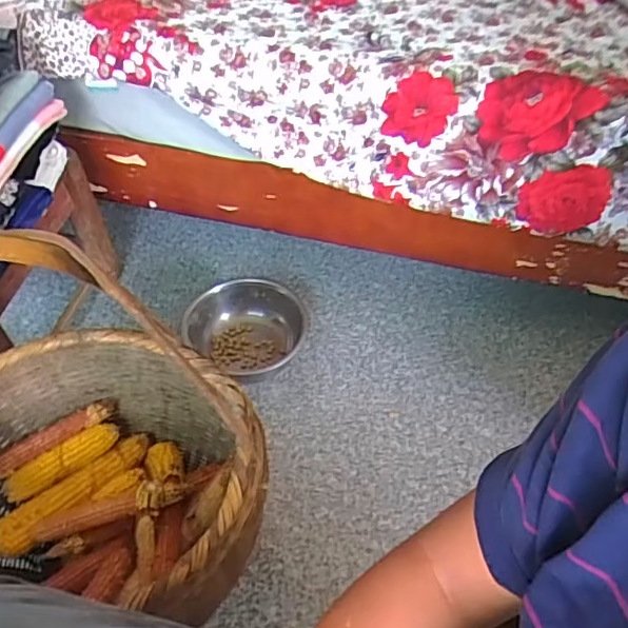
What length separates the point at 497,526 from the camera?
13.74 inches

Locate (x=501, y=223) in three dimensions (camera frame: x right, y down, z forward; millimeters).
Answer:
(307, -148, 966)

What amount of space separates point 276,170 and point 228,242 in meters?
0.35

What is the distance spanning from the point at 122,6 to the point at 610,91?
769 mm

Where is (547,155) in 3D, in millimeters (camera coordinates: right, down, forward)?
(344, -234, 870)

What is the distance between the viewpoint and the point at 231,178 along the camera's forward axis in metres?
1.07

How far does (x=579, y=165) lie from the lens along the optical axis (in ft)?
2.84

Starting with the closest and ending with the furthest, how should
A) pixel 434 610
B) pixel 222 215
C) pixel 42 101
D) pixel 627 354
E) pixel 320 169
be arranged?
pixel 627 354, pixel 434 610, pixel 42 101, pixel 320 169, pixel 222 215

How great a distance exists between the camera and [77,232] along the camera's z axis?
1095mm

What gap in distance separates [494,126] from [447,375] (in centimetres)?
45.7

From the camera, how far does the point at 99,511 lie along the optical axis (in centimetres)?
76.5

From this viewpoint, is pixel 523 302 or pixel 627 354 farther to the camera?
pixel 523 302

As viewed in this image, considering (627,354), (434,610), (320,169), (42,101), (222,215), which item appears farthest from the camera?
(222,215)

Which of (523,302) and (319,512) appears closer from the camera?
(319,512)

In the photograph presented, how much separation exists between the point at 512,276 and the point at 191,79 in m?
0.63

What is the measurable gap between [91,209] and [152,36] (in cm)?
35.0

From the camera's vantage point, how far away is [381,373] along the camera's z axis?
1.10 m

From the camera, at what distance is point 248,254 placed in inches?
51.86

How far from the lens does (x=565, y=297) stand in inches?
48.35

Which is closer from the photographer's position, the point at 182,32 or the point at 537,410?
the point at 182,32

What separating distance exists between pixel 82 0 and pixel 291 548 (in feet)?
3.06

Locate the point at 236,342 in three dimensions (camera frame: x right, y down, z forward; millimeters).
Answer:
(-150, 56, 1138)

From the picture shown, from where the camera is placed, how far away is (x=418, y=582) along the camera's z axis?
395 mm
